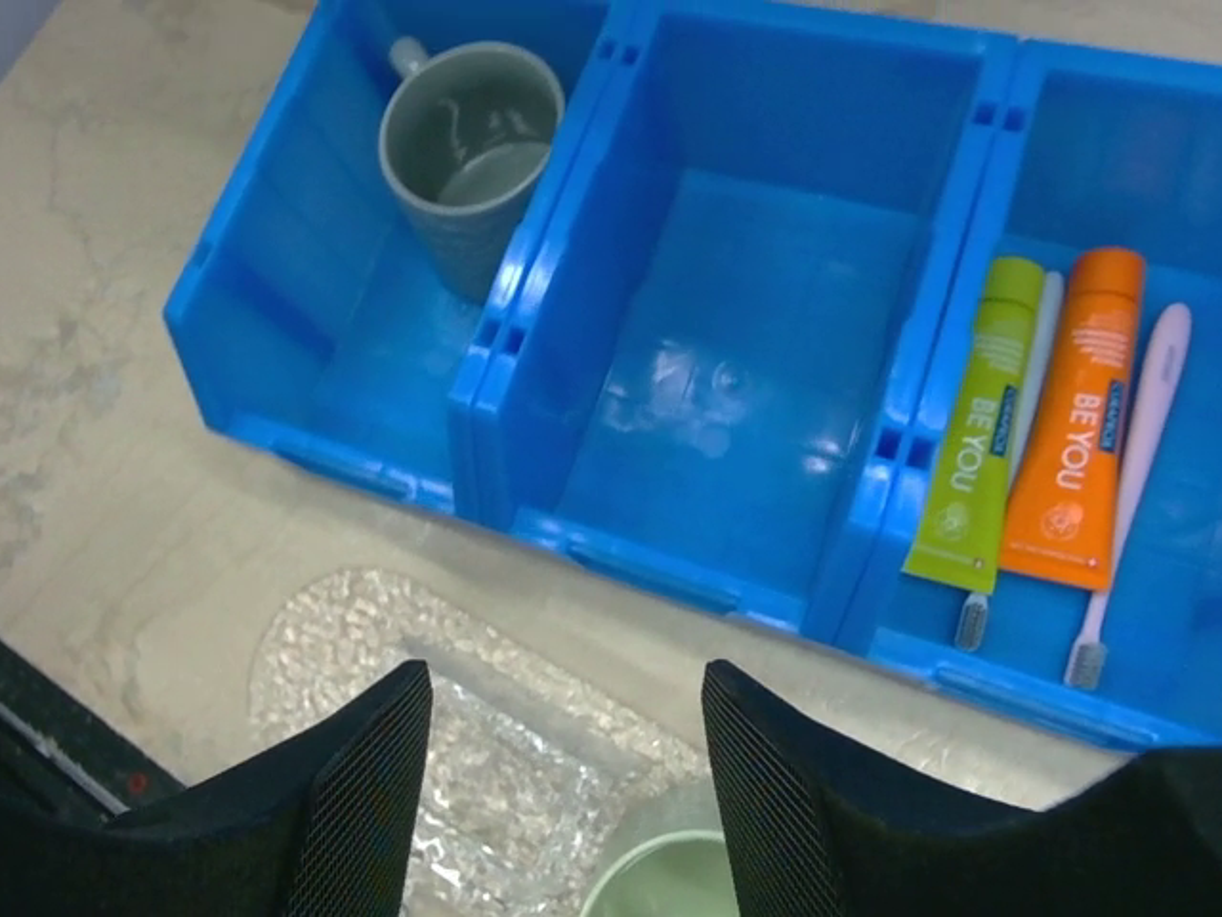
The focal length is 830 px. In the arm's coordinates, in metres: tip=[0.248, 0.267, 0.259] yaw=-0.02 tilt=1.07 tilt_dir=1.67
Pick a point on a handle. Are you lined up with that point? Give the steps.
Handle: pixel (409, 56)
Spot straight below the gripper: (684, 715)
Offset right in the image ≈ -0.112 m
Offset up in the image ≈ 0.308 m
Image right, in the arm's axes = (cos(yaw), sin(yaw)) = (cos(-0.02), sin(-0.02)) = (1.000, -0.020)
Image up, in the arm's axes = (-sin(yaw), cos(yaw)) = (0.020, 1.000)
Move = offset right × image right + offset up × image up = -0.112 × (1.000, -0.020) + 0.308 × (0.020, 1.000) = (-0.106, 0.310) m
Target = tip + move = (0.248, 0.267) + (-0.106, 0.310) = (0.142, 0.577) m
Distance to move = √((-0.106)² + 0.310²) = 0.328 m
Lined up (within 0.02 m)? 0.328 ≥ 0.02, so no
